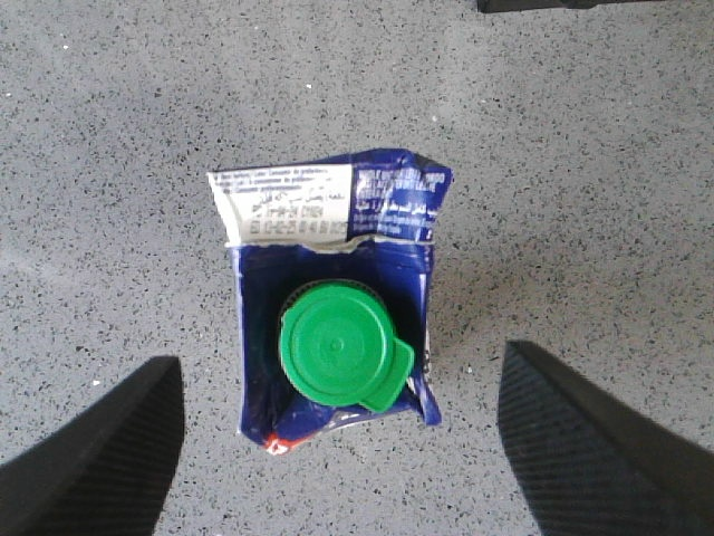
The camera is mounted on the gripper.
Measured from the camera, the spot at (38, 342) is 33.8 cm away.
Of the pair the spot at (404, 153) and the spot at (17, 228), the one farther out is the spot at (17, 228).
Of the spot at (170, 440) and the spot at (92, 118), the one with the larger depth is the spot at (92, 118).
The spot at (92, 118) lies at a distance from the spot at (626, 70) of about 36.2 cm.
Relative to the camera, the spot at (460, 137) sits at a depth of 36.7 cm.
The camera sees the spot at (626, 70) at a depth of 37.6 cm.
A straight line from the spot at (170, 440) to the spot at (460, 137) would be 30.4 cm long.
